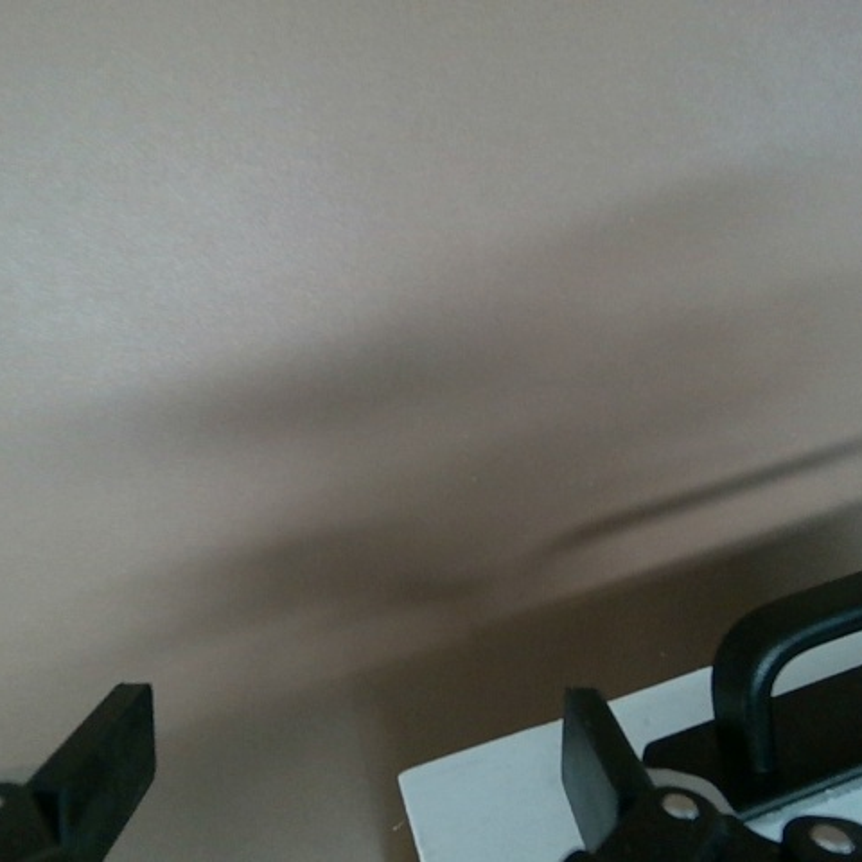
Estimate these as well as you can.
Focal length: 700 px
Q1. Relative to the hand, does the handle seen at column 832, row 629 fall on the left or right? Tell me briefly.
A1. Right.

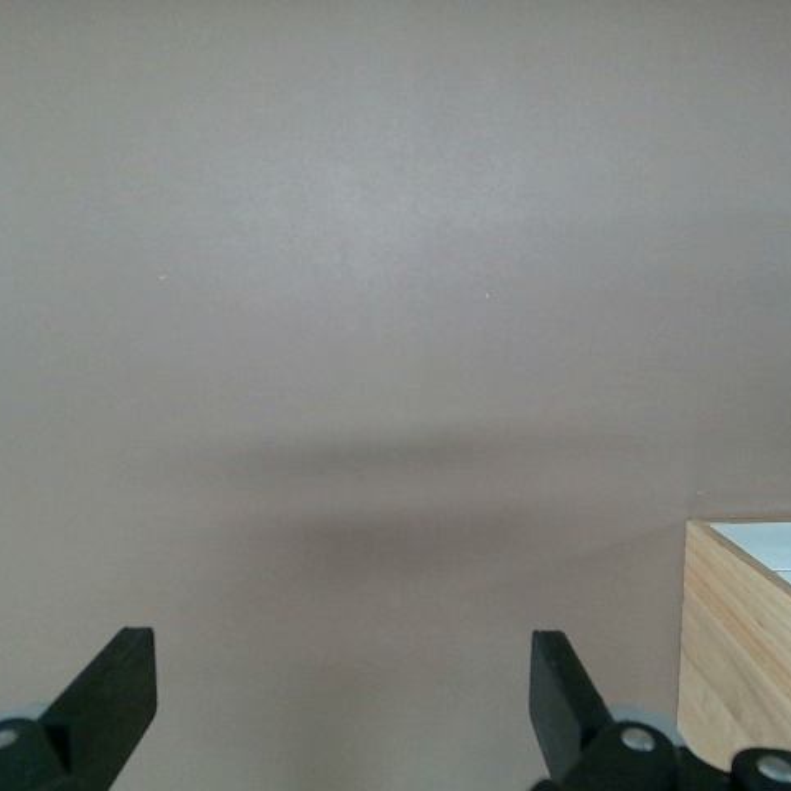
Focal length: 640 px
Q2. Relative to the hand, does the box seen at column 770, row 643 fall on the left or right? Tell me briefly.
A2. Right.

